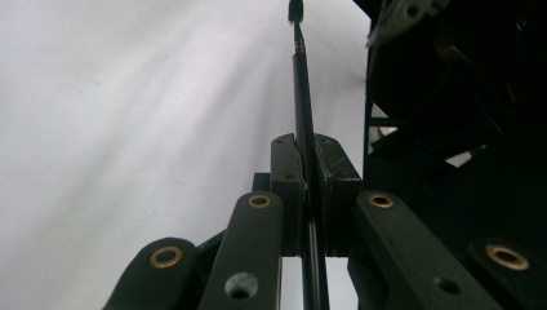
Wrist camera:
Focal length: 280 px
Query: i need the depth for point (x=114, y=115)
I need it in cm.
Result: 15.0 cm
Query: Estimate the depth separation of point (x=146, y=137) relative to point (x=127, y=264). I need it in cm.
Result: 3.1 cm
Query: i need the depth for point (x=268, y=109)
I need it in cm.
Result: 22.3 cm
